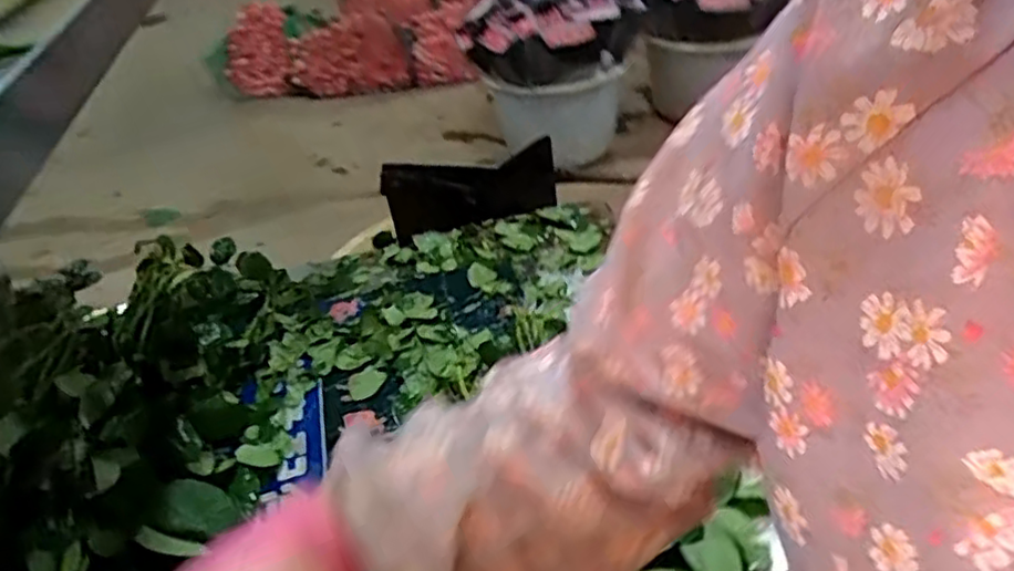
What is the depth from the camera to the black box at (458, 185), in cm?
108.1
